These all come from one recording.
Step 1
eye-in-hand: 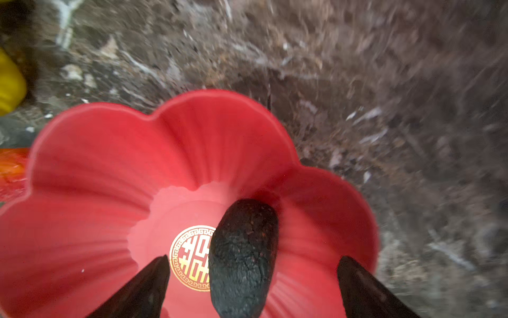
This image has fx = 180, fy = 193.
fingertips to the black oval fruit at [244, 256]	12 mm
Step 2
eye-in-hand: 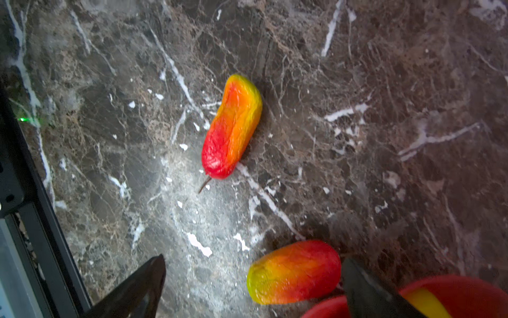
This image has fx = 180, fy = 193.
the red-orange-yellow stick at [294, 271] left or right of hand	Right
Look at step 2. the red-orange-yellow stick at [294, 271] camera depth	141 mm
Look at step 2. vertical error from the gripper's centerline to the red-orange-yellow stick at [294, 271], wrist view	Down by 47 mm
